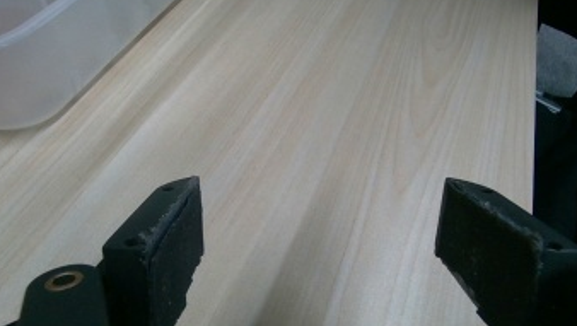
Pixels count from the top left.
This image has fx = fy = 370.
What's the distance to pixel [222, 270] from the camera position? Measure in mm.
140 millimeters

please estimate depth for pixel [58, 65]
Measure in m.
0.138 meters

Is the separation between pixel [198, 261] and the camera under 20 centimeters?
yes

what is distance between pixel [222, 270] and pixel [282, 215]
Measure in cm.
3.4 centimeters

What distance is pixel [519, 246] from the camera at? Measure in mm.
69 millimeters

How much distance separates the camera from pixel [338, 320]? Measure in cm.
13.9 centimeters

